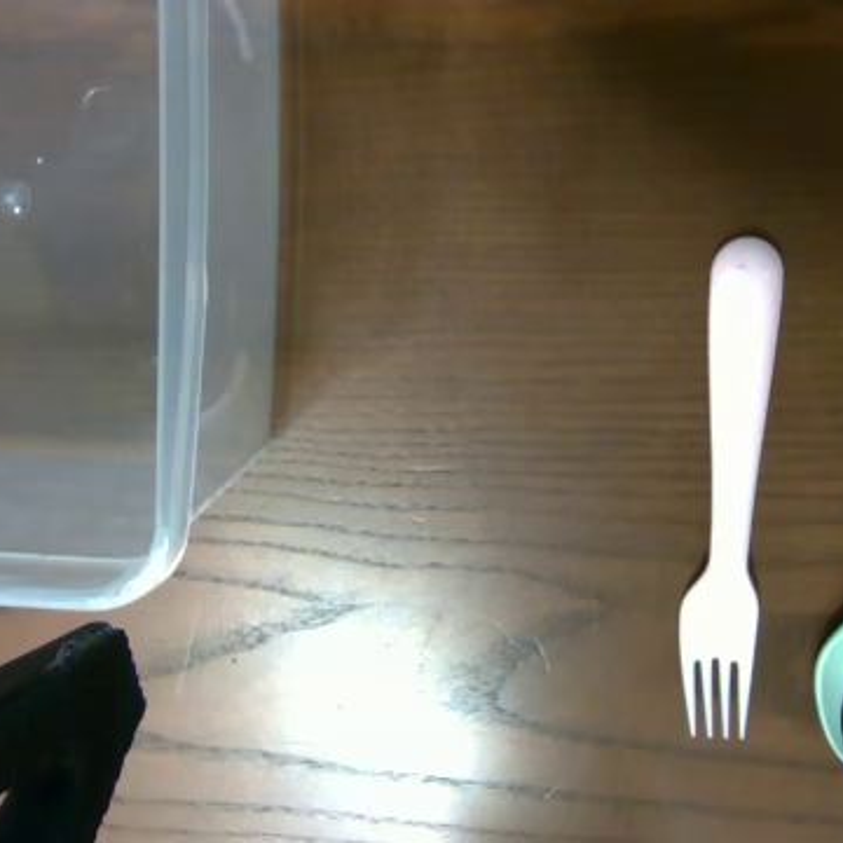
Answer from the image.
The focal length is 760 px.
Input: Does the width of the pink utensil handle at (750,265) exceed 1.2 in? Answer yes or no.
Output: no
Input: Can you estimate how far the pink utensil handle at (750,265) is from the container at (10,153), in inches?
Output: Around 9.3 in, point to point.
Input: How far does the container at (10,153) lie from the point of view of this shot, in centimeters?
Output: 24.0 cm.
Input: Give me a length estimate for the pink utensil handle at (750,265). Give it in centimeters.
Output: It comes to about 10.4 cm.
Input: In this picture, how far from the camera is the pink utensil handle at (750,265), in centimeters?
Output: That's 23.1 cm.
